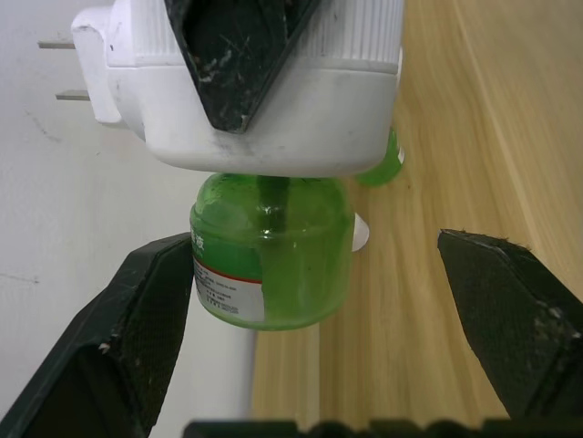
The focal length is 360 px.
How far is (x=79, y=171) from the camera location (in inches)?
7.92

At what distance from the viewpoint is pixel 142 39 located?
0.07 metres

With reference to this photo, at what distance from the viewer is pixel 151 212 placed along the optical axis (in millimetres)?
234

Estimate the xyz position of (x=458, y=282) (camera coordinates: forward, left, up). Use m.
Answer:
(0.091, -0.043, -0.017)

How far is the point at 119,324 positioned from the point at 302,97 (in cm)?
4.9

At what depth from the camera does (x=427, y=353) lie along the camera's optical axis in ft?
0.69

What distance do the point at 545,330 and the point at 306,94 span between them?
5.8 centimetres

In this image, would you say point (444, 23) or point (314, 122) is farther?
point (444, 23)

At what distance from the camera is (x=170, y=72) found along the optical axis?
64 mm

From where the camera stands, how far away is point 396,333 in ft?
0.74

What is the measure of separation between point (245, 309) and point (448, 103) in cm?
27.7

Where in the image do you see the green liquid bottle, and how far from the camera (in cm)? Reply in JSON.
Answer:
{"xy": [271, 248], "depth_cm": 8.6}

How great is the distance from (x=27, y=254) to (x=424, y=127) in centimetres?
28.5

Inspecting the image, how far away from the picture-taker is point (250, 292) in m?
0.09

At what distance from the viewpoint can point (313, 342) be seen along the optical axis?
25.5cm

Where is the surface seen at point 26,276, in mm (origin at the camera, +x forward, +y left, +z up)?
(166, 124, -28)

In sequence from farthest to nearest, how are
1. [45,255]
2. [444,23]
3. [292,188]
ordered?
[444,23]
[45,255]
[292,188]

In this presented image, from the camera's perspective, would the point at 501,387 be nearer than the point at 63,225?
Yes
